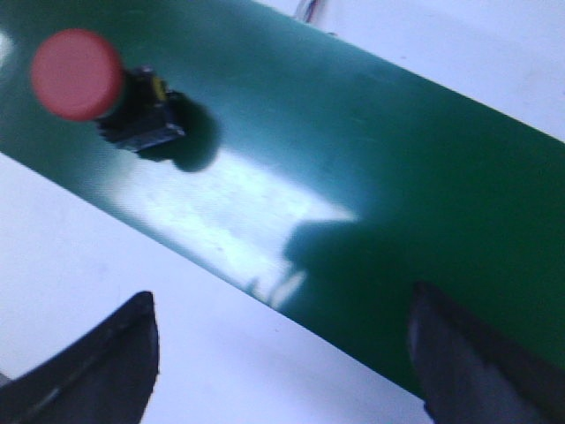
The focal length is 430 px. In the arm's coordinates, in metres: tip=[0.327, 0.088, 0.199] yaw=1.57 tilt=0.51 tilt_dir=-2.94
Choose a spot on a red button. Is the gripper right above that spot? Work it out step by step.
Red button: at (77, 74)
Spot straight below the gripper: (310, 292)
Gap right in the image ≈ -0.070 m
Gap up in the image ≈ 0.080 m
Image right, in the arm's axes = (cos(yaw), sin(yaw)) = (cos(1.57), sin(1.57)) = (0.001, 1.000)
Image up, in the arm's axes = (-sin(yaw), cos(yaw)) = (-1.000, 0.001)
Move = gap right * image right + gap up * image up = -0.070 * (0.001, 1.000) + 0.080 * (-1.000, 0.001) = (-0.080, -0.070) m
Target = tip + move = (0.327, 0.088) + (-0.080, -0.070) = (0.247, 0.018) m
Distance to move = sqrt((-0.080)^2 + (-0.070)^2) = 0.106 m
Lined up (within 0.02 m)? 0.106 >= 0.02, so no
